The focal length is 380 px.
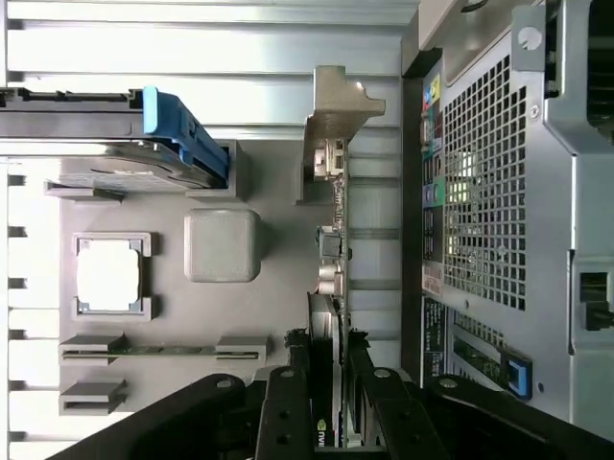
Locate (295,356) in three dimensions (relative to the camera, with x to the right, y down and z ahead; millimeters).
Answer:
(-3, 41, 128)

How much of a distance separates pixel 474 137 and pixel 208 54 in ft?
0.681

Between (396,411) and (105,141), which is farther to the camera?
(105,141)

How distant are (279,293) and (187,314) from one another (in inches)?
2.79

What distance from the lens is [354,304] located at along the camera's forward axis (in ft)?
0.960

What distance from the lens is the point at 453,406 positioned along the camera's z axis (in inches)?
3.73

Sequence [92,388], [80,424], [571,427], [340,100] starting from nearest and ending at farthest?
[571,427] → [340,100] → [92,388] → [80,424]

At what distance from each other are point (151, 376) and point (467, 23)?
31.9 cm

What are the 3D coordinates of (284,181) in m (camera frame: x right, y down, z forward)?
(-0.016, -0.040, 0.285)

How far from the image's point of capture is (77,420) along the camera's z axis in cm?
29.2

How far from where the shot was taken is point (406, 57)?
0.271 metres

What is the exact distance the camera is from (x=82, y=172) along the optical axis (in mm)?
181

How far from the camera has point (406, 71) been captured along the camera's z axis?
10.60 inches

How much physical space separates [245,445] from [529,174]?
140 millimetres

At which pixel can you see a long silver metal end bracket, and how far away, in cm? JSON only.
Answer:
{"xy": [339, 104], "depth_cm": 11.6}

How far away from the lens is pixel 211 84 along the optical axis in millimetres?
290

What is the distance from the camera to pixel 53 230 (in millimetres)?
289

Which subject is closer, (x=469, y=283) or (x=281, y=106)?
(x=469, y=283)
